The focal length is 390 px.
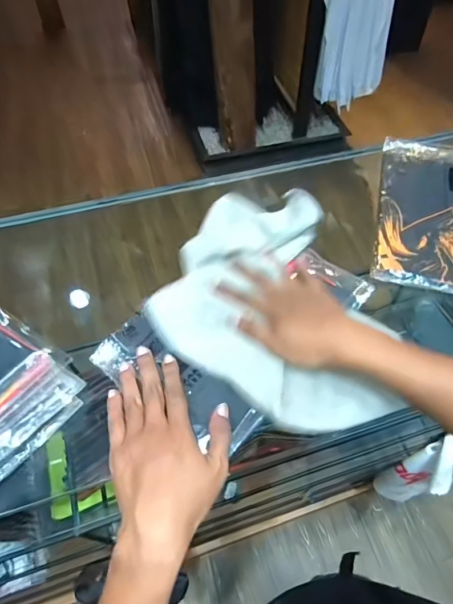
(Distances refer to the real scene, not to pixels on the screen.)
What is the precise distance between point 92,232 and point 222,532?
151.6cm

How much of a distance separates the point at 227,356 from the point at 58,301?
175.5cm

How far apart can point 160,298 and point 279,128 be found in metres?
2.42

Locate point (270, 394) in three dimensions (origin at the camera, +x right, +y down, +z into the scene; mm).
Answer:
(45, 96, 389)

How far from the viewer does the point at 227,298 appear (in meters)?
0.47

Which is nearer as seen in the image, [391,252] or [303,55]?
[391,252]

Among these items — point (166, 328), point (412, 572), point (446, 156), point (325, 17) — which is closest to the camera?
point (166, 328)

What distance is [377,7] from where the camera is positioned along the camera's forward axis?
201.3cm

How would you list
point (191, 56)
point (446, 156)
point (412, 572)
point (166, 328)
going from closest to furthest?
point (166, 328) < point (446, 156) < point (412, 572) < point (191, 56)

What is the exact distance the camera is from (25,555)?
0.81 meters

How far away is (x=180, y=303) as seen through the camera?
1.526ft

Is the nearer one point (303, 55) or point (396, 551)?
point (396, 551)

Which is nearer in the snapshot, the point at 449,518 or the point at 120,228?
the point at 449,518

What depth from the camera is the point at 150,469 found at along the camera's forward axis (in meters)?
0.34

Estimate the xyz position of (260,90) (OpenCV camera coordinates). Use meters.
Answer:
(0.211, -1.254, 2.481)

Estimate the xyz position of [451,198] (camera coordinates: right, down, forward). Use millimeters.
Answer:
(335, -151, 581)

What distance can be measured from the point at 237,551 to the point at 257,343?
3.854 ft

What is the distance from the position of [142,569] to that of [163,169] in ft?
7.89

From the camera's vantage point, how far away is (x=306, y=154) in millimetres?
2429

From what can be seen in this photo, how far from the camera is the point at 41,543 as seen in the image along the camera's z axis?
81.5 cm

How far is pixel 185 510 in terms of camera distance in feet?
1.06

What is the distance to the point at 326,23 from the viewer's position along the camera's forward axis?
2.08 meters

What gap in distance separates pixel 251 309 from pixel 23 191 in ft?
7.25
